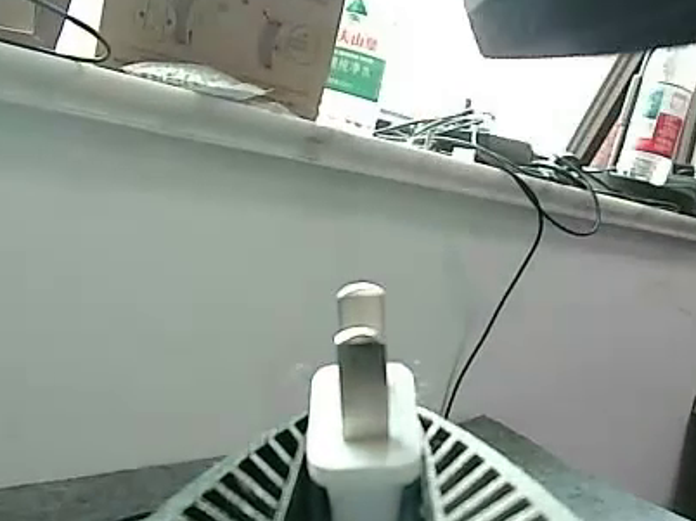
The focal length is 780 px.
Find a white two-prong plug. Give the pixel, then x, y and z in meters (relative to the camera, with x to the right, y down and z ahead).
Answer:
(364, 409), at (0.002, 0.022, 0.115)

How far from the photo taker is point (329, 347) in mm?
645

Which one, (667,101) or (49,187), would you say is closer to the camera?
(49,187)

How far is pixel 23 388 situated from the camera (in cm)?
48.9

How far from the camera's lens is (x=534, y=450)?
0.744m

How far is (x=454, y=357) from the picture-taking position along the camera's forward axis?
75.5 cm

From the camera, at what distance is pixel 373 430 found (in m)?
0.116

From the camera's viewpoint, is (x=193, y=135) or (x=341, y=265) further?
(x=341, y=265)

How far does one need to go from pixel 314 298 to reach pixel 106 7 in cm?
26.1

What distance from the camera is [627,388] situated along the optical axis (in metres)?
0.980

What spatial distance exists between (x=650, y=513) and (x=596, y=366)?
297 mm

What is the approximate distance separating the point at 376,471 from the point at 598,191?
760 millimetres

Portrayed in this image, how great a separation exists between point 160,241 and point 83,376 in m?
0.100

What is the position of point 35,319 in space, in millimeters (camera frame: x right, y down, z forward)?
(-189, 36, 484)

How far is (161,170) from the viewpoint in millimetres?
513

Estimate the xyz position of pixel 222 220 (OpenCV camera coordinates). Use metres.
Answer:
(-0.087, -0.027, 0.551)

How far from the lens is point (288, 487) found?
111 millimetres

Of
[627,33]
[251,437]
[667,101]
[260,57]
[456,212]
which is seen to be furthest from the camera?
[667,101]
